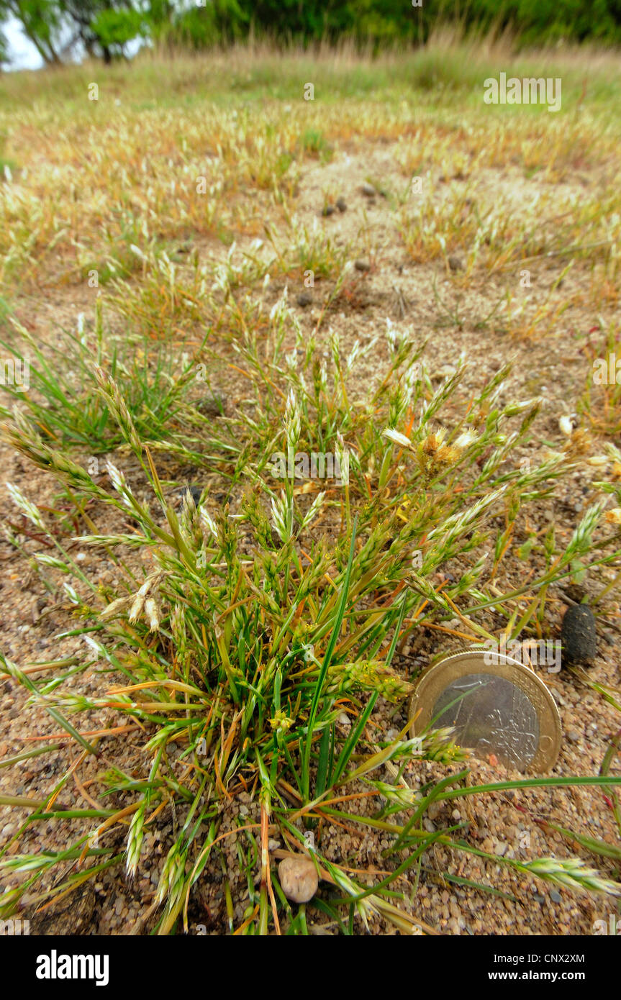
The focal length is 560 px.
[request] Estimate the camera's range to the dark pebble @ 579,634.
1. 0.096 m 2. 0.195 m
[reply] 1
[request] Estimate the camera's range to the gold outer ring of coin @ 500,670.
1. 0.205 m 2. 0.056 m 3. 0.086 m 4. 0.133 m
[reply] 3
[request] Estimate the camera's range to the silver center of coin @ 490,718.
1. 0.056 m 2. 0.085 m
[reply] 2
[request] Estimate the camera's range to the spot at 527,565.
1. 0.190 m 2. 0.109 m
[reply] 2
